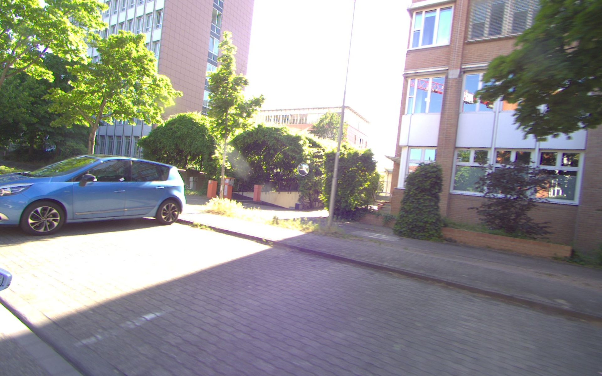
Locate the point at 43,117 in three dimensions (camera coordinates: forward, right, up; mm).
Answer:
(30584, -25643, 7537)

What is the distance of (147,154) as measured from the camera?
27220 millimetres

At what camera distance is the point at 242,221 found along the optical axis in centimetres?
970

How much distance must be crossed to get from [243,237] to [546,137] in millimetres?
6963

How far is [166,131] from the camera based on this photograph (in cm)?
2555

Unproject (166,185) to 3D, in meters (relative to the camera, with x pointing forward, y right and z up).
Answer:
(8.05, -3.55, 0.28)

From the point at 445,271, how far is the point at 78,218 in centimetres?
735

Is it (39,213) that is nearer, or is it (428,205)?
(39,213)

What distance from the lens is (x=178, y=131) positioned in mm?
24784

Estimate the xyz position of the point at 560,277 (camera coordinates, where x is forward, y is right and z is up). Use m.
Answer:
(6.34, 5.30, -1.60)

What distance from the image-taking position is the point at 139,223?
8179 mm

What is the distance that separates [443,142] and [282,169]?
16236 millimetres

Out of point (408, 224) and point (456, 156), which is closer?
point (408, 224)

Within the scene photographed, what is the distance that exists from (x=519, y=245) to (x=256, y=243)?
8177 millimetres

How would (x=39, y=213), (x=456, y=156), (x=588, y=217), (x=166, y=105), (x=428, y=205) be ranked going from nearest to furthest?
1. (x=39, y=213)
2. (x=428, y=205)
3. (x=588, y=217)
4. (x=456, y=156)
5. (x=166, y=105)

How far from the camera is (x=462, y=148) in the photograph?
1498cm

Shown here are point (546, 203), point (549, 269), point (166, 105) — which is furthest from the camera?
point (166, 105)

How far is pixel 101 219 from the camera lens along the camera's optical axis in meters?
6.78

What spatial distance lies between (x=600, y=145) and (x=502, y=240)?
6.46 metres

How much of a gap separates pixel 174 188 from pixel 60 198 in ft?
8.52

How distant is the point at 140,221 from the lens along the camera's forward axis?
8.52 metres

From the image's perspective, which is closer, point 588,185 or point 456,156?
point 588,185

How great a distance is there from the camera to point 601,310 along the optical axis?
4426 mm
